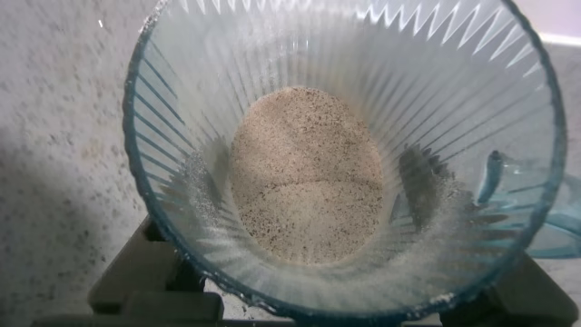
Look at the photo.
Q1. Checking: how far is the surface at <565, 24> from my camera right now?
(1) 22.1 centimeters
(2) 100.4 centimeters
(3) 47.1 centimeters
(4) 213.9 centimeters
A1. (1)

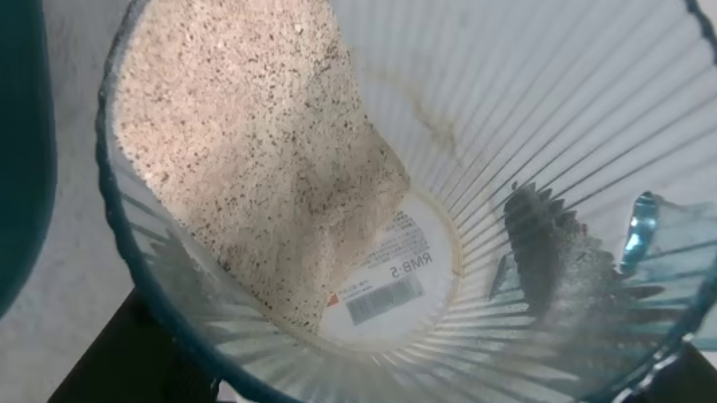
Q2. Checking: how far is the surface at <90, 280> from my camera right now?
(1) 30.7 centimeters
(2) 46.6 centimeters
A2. (1)

